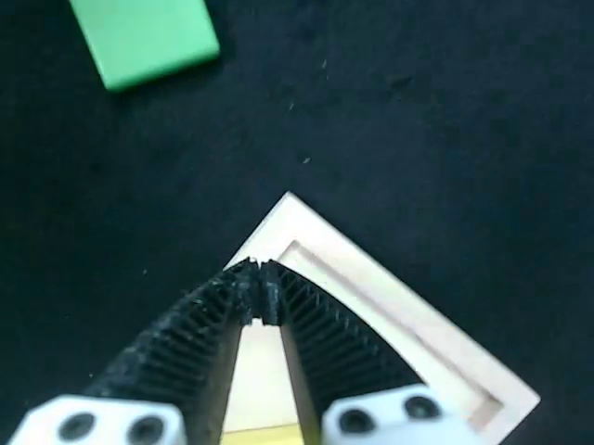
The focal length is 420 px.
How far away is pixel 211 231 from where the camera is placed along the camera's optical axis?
144 millimetres

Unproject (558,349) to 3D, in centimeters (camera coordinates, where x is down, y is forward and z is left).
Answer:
(5.1, 16.3, -10.3)

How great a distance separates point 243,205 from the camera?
0.471ft

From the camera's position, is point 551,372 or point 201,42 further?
point 551,372

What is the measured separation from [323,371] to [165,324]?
3.8cm

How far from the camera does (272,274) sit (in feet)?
0.402

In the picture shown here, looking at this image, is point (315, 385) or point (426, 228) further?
point (426, 228)

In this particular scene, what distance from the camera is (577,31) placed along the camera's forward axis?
143 mm

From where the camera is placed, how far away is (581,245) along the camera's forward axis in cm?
15.6

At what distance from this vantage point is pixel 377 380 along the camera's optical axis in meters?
0.085

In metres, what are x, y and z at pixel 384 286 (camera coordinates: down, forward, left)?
(0.025, 0.151, -0.033)

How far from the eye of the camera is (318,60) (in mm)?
138

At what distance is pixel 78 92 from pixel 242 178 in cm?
5.7

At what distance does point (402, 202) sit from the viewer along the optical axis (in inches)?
5.82

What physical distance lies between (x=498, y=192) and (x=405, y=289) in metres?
0.048

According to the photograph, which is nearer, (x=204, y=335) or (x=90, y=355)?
(x=204, y=335)

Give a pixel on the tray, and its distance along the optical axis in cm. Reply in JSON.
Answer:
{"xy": [390, 288], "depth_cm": 15.2}
